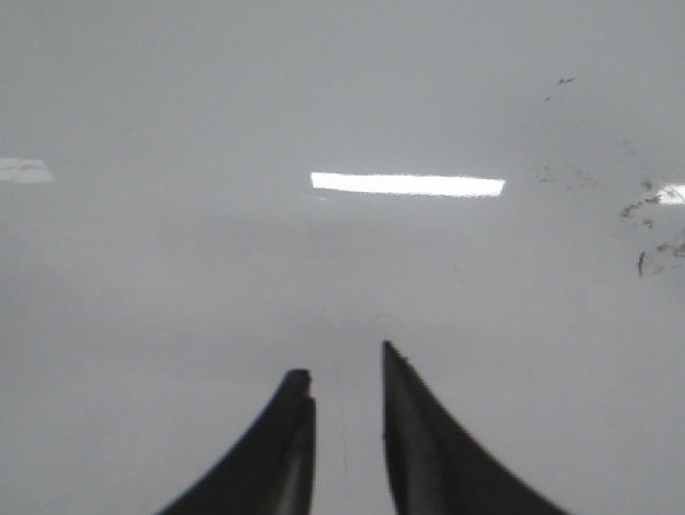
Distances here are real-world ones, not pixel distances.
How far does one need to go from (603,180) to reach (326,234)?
16.8 cm

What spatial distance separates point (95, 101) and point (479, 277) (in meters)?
0.256

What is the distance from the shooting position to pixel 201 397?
359 mm

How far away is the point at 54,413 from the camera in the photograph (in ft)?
1.199

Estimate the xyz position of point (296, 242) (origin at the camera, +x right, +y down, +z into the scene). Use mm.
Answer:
(-28, -9, 351)

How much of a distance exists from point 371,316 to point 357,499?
0.370 ft

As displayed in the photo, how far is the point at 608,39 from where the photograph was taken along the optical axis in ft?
1.118

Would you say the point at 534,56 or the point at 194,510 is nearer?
the point at 194,510

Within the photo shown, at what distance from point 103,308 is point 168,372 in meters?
0.057

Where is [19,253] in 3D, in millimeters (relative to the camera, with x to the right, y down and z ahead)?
(-200, -3, 360)

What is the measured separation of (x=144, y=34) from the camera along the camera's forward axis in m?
0.344

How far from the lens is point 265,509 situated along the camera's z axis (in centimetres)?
6.9

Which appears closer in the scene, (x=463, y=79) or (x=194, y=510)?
(x=194, y=510)

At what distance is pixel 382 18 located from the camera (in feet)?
1.116

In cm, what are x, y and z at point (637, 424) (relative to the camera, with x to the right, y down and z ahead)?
(17.7, 10.0, 35.0)

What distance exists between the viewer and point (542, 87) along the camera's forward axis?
34.3cm

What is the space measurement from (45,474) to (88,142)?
0.692ft

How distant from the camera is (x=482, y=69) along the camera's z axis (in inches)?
13.51

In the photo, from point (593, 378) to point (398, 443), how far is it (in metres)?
0.294

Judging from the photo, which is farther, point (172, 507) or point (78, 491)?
point (78, 491)

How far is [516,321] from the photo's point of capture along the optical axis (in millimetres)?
350
